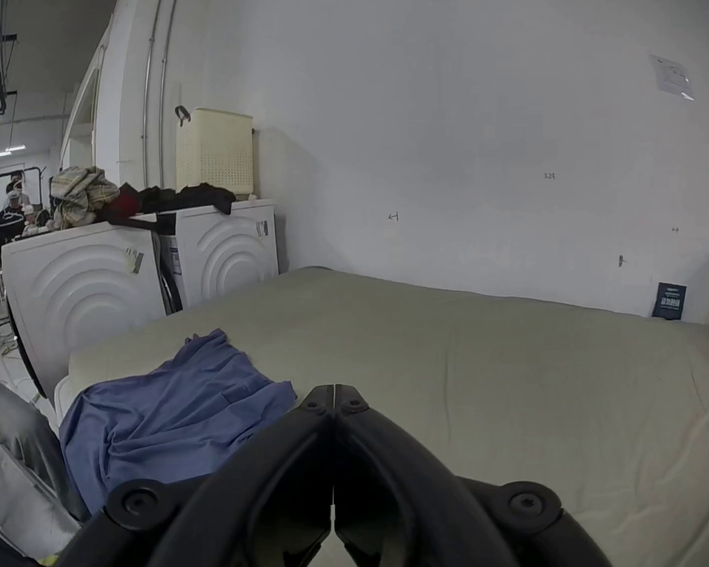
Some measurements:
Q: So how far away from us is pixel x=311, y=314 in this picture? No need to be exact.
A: around 33 in
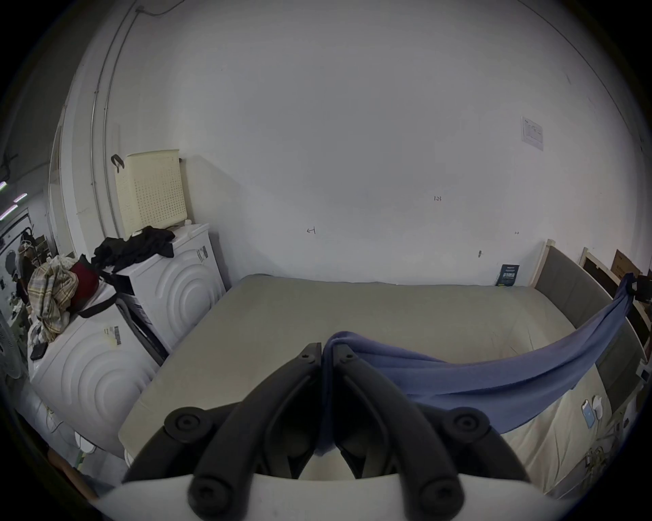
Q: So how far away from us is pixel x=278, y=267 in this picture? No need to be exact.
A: around 45 in
